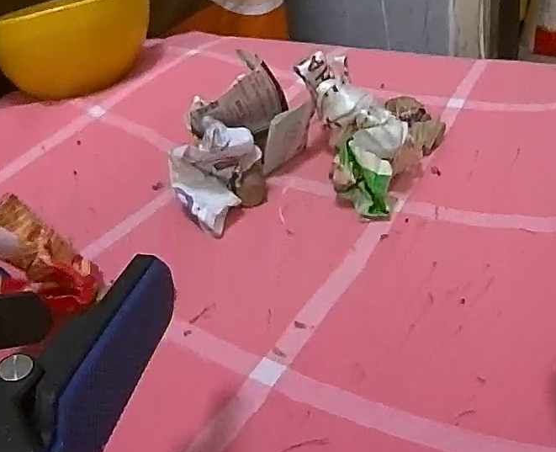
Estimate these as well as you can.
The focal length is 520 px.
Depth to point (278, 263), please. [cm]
approximately 20.4 cm

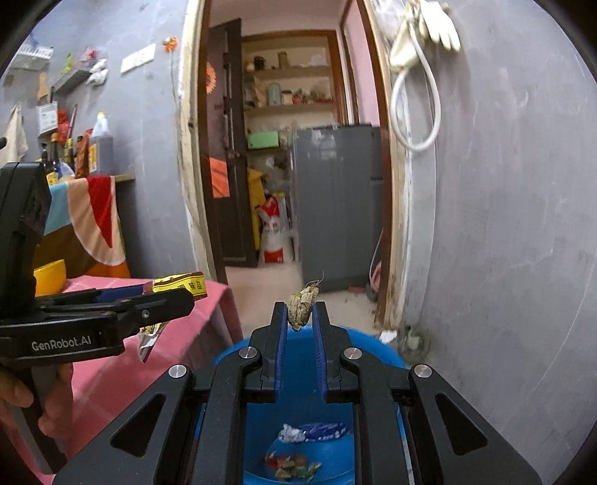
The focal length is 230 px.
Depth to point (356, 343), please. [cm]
approximately 30.6 cm

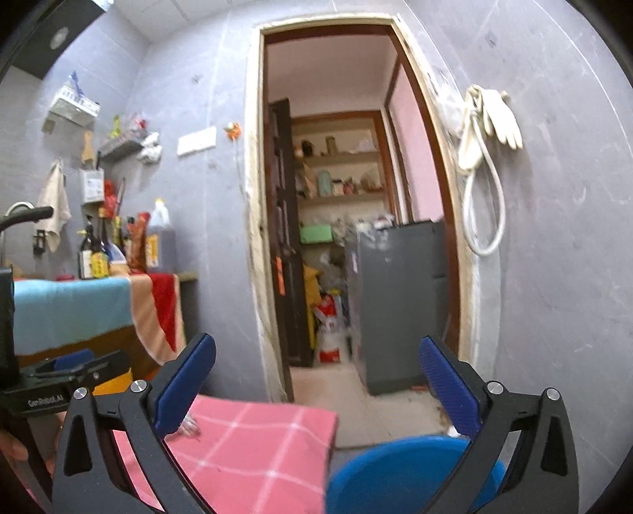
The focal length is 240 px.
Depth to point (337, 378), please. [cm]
approximately 137.4 cm

